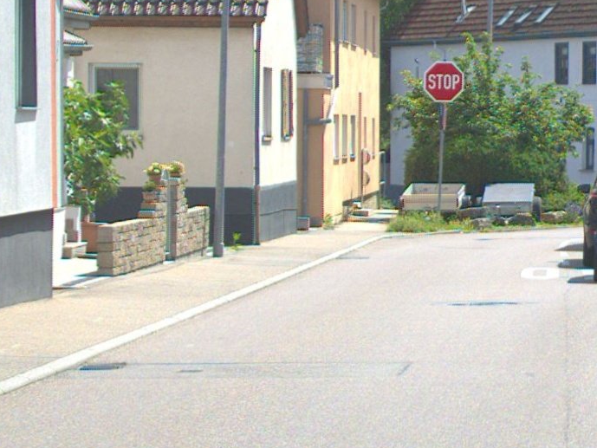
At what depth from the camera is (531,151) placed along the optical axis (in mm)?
71334

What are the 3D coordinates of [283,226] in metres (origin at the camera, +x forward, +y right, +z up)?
(51.46, -0.25, -0.05)

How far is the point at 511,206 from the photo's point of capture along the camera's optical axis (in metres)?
67.5

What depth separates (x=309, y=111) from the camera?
56.1m

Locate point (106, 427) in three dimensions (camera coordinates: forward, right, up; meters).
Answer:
(17.58, -1.13, -1.19)

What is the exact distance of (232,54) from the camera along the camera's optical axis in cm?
5142

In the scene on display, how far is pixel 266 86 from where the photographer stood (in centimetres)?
5135

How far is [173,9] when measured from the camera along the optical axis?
168 ft

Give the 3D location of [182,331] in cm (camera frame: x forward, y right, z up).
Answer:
(2707, -105, -97)

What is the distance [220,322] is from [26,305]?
188 centimetres

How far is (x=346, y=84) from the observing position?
65207mm

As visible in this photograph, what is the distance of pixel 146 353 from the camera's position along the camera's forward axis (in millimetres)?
24562

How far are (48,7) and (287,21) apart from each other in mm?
21423

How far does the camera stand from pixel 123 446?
16.5 meters
